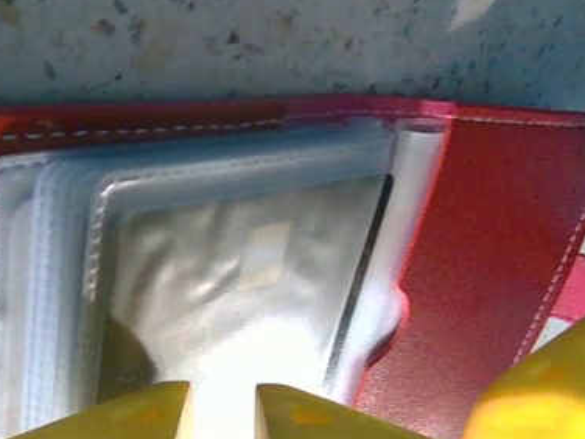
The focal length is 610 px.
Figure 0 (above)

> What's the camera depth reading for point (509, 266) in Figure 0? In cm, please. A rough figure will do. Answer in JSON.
{"result_cm": 16}
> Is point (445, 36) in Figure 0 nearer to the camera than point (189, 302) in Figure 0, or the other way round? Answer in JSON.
{"result": "point (189, 302) in Figure 0"}
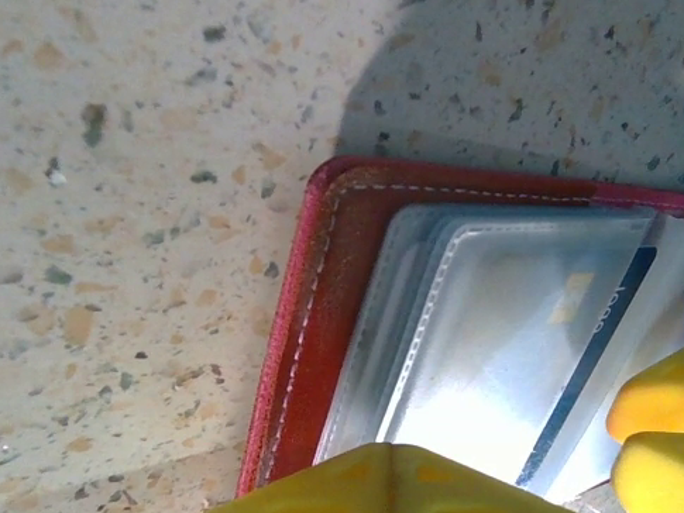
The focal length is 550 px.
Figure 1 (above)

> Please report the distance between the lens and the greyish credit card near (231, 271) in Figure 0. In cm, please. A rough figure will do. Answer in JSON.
{"result_cm": 9}
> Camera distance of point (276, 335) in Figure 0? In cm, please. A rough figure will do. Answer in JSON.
{"result_cm": 11}
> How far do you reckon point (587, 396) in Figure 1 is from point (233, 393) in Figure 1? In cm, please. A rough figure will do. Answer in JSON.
{"result_cm": 9}
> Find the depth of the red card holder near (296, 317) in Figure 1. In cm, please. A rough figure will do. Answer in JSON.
{"result_cm": 8}
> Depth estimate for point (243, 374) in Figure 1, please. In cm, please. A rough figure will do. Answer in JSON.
{"result_cm": 8}
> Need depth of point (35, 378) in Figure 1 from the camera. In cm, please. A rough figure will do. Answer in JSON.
{"result_cm": 7}
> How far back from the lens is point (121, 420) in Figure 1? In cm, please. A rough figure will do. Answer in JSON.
{"result_cm": 8}
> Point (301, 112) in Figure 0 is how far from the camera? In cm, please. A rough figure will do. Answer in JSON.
{"result_cm": 10}
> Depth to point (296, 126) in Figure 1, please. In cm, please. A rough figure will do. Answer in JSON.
{"result_cm": 7}
